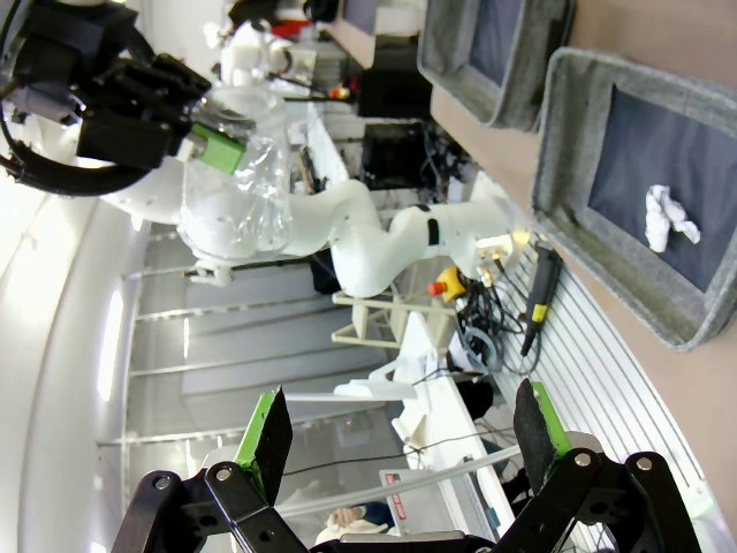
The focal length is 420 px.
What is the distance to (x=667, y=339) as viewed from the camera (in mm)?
311

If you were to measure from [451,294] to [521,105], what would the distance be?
65.9 centimetres

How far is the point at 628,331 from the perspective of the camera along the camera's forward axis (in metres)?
0.444

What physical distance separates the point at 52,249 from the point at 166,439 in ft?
4.855

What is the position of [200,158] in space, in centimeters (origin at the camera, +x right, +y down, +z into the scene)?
(-10.8, -8.1, 24.2)

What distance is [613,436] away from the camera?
612mm

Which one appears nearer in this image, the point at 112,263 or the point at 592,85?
the point at 592,85

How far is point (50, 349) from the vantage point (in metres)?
1.925

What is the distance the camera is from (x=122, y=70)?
227 millimetres

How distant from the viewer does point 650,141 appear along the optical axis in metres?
0.363

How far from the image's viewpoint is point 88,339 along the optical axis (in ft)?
8.132

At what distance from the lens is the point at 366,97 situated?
5.671 ft

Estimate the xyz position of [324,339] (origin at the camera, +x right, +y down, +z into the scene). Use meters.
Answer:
(-0.395, 0.431, 3.393)

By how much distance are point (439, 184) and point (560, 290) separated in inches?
86.06

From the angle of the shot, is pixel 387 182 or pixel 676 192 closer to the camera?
pixel 676 192

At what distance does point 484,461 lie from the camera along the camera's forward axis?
849 mm

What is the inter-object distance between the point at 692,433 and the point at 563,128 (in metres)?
0.382

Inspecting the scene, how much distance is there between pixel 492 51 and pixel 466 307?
2.187 feet

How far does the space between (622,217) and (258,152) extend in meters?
0.401

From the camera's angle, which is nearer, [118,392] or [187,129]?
[187,129]

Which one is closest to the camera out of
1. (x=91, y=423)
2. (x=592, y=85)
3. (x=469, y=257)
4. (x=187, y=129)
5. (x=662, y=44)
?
(x=187, y=129)

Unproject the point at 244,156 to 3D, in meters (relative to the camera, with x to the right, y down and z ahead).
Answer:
(-0.084, -0.085, 0.258)

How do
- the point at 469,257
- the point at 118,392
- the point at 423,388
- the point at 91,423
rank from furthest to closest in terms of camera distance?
1. the point at 118,392
2. the point at 91,423
3. the point at 423,388
4. the point at 469,257
